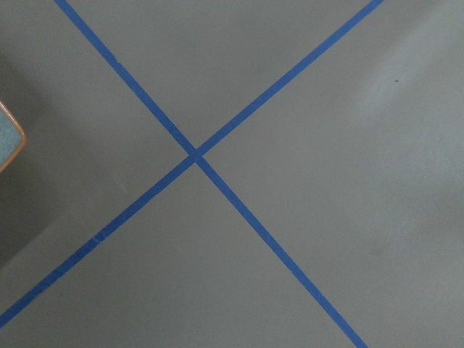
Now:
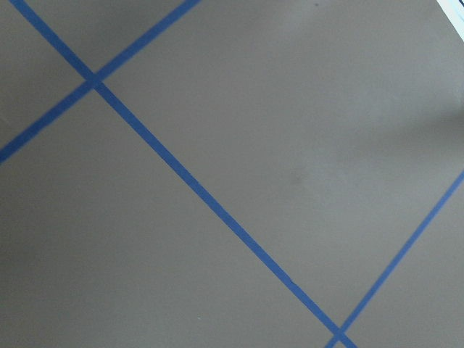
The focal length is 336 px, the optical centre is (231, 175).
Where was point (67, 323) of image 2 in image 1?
out of view
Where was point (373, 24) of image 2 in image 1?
out of view
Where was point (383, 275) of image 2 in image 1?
out of view
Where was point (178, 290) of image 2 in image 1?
out of view
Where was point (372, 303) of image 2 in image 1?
out of view
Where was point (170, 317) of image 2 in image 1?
out of view
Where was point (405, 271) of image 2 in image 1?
out of view
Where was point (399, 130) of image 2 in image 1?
out of view
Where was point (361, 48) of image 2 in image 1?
out of view
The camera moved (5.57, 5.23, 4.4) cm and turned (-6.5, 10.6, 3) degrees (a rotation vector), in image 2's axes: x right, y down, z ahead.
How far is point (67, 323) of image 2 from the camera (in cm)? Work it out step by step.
In image 1: out of view, so can't triangulate
Depth ~ 32.3 cm
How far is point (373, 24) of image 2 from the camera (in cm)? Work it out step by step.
In image 1: out of view, so can't triangulate
Depth ~ 42.2 cm
